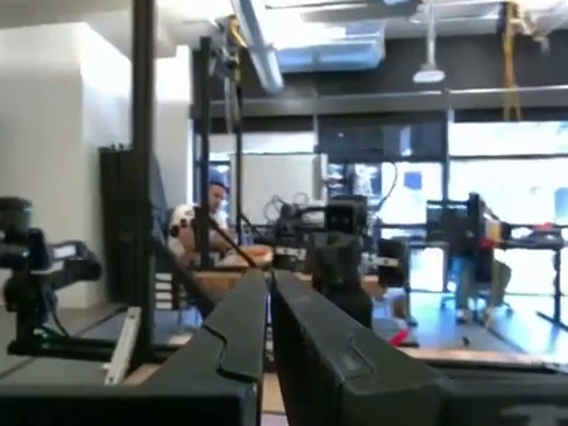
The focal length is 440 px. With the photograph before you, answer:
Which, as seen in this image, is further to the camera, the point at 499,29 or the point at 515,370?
the point at 499,29

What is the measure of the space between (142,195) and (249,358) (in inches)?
30.20

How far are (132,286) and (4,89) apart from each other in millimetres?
4313

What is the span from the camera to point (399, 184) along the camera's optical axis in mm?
4975

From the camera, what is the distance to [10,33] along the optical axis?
407.9cm

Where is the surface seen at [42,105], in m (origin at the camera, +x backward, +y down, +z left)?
(-4.061, -1.039, 2.321)

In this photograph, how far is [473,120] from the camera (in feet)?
16.305

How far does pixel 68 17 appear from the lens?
400.4cm

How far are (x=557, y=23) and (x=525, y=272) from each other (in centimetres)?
249.2

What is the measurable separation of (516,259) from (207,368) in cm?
558.6

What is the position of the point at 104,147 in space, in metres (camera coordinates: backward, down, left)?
(-4.389, -0.670, 1.840)

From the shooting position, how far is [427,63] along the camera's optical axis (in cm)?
491.1

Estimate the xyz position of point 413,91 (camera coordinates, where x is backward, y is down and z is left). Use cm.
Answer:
(-500.8, -131.1, -138.0)

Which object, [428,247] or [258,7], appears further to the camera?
[428,247]

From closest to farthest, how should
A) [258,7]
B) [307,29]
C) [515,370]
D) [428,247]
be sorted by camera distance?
[515,370], [258,7], [307,29], [428,247]

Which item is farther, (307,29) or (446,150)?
(446,150)

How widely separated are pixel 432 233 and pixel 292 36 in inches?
97.36

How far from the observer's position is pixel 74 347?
0.834m

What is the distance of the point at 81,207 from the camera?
405.1 centimetres

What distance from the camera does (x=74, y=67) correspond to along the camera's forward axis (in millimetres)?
4052

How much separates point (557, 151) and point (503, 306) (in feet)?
5.647

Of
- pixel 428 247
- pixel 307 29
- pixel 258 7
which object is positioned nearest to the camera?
pixel 258 7

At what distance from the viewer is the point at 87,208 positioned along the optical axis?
13.487 feet
